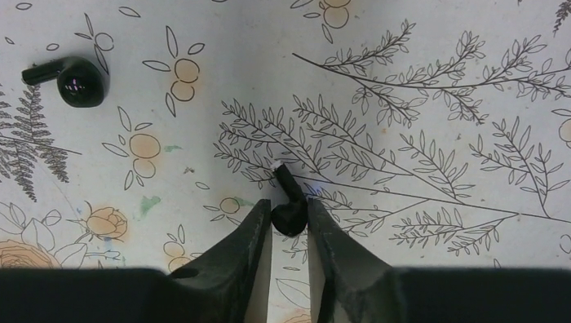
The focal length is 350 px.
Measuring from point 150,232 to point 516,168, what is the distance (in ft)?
0.525

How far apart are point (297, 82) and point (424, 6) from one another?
0.051 m

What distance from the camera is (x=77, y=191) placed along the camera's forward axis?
0.508ft

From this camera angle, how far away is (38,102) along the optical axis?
0.461 ft

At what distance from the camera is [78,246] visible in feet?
0.544

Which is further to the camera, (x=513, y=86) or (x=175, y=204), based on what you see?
(x=175, y=204)

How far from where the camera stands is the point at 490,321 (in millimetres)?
30

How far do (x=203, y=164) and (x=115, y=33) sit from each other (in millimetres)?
58

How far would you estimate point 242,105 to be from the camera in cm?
13.7

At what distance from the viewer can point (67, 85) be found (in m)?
0.126

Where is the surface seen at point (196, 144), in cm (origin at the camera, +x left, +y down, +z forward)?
(3.6, -0.7, 14.4)

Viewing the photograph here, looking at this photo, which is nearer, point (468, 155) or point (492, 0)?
point (492, 0)

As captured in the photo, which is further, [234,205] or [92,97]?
[234,205]

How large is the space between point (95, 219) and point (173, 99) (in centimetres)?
6.9

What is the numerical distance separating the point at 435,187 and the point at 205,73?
0.104m

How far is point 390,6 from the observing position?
122mm

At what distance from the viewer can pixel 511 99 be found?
0.131 m

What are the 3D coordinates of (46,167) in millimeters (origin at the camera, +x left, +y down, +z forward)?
(102, 3, 151)

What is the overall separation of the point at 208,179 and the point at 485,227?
0.402 ft

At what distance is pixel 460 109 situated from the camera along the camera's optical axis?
13.4 centimetres

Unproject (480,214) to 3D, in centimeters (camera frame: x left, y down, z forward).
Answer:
(-8.5, 2.3, 15.0)
